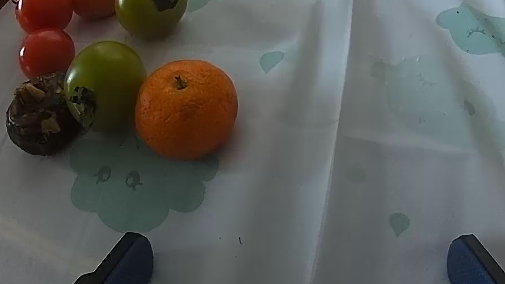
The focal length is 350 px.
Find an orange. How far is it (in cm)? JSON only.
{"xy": [185, 115], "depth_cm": 11.1}
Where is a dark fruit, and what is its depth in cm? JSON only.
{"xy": [40, 122], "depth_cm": 11.8}
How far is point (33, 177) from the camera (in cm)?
12.5
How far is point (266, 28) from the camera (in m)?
0.168
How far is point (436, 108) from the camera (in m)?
0.142
